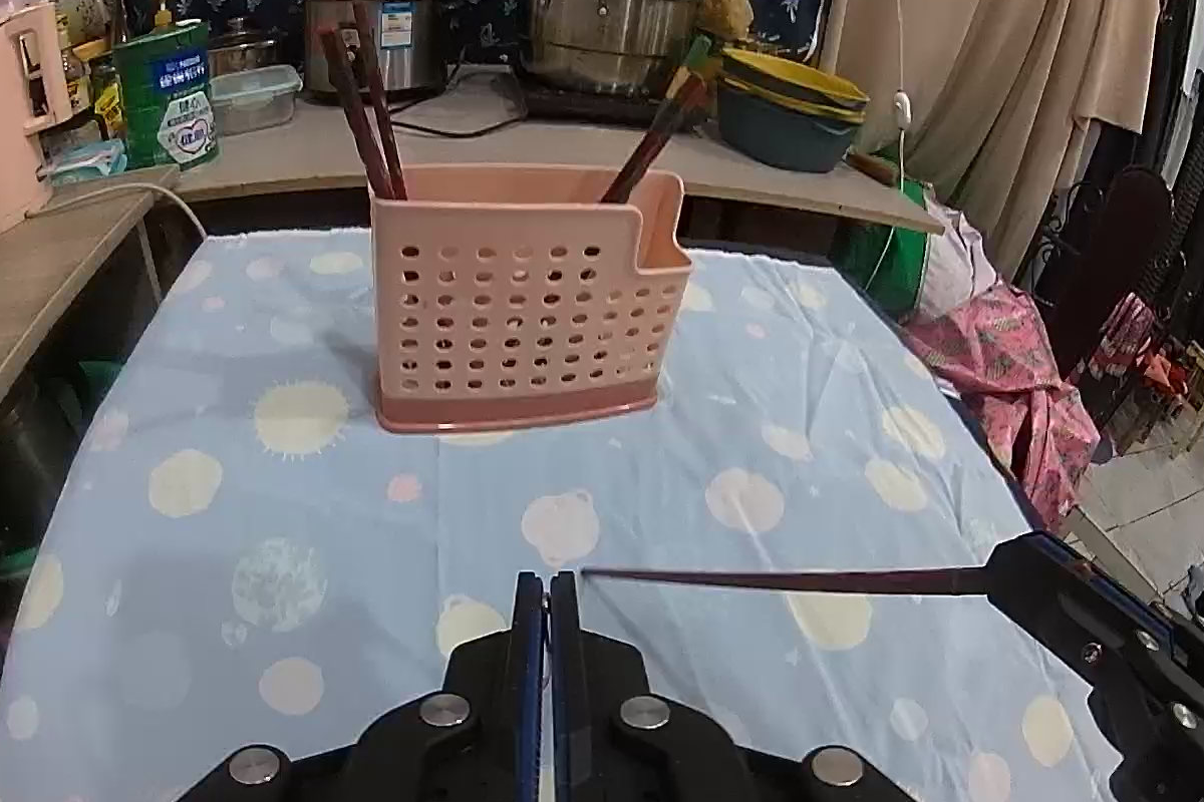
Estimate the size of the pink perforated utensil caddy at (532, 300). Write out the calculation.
Physical size ≈ 15.8 cm
Endpoints: (528, 166), (537, 424)
Size in pixels = √((537 - 528)² + (424 - 166)²) = 258 px
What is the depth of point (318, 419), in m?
0.363
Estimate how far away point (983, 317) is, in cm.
85.6
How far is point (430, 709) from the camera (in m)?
0.077
